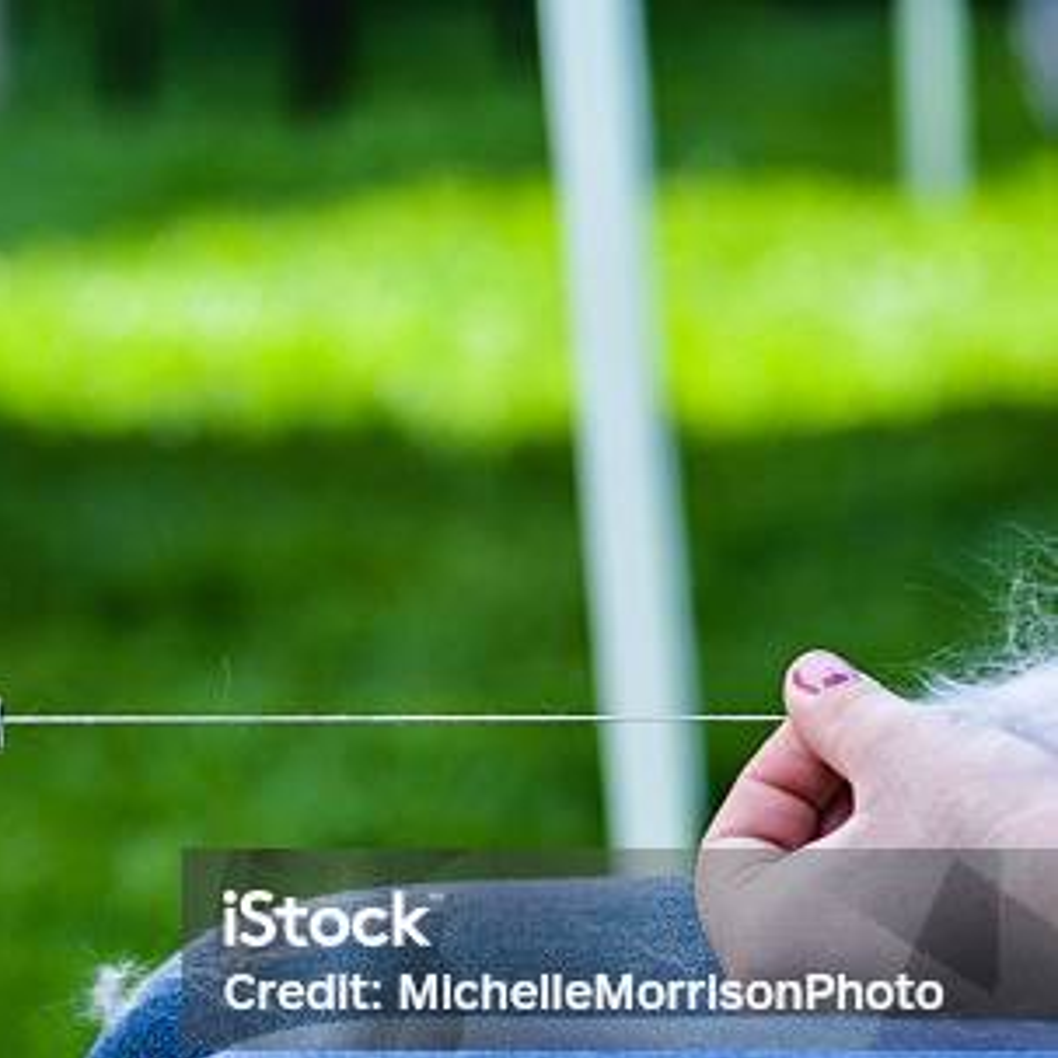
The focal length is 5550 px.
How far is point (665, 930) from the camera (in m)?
1.330
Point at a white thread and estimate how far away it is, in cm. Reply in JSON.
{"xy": [396, 721], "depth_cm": 137.0}
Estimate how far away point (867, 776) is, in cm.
133.0
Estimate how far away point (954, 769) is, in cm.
131.2
